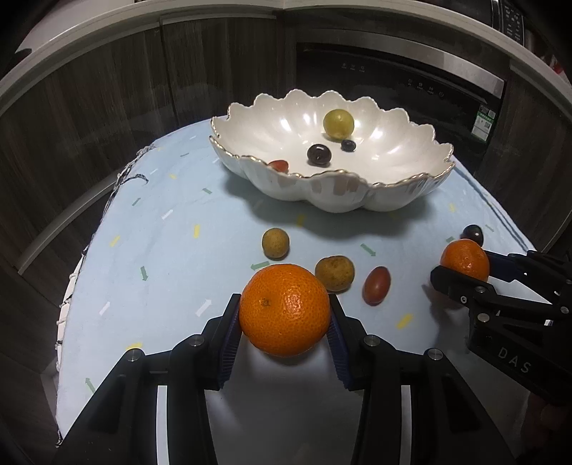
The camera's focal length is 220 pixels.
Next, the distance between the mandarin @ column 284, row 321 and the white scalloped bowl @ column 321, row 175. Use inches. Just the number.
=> 3.6
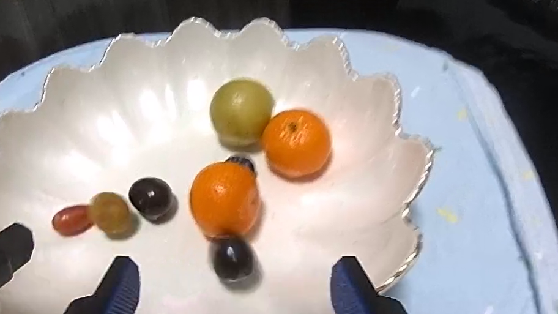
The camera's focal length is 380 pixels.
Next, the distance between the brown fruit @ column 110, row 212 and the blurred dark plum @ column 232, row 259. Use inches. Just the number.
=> 3.3
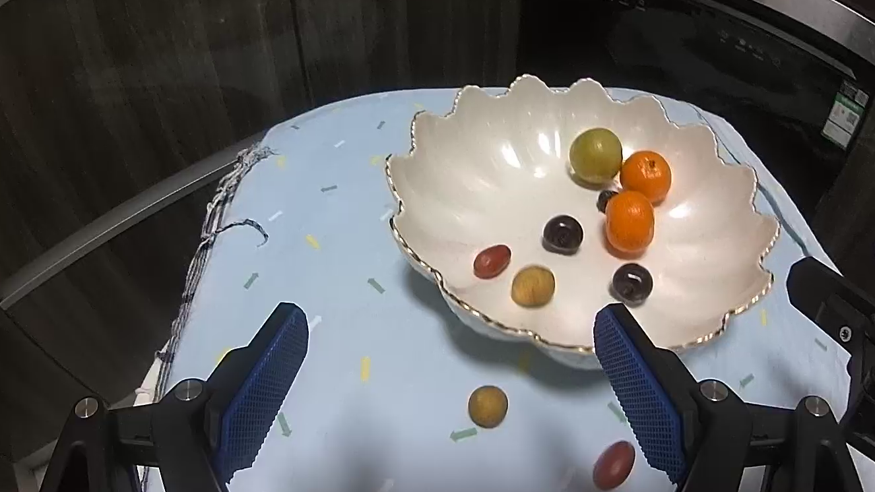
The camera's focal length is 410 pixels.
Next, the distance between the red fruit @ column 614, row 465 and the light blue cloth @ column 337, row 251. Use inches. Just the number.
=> 9.4
